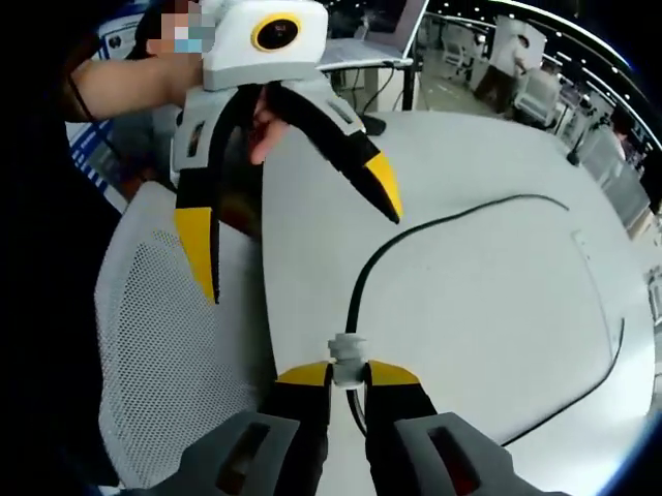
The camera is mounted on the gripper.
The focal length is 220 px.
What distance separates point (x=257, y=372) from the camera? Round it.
roughly 22 centimetres
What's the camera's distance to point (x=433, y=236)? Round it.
roughly 27 centimetres
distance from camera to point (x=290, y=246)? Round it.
roughly 28 centimetres
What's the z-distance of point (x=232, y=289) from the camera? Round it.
roughly 25 centimetres
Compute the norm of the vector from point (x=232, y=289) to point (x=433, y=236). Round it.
roughly 27 centimetres
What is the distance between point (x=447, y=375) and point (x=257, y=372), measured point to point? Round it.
roughly 21 centimetres
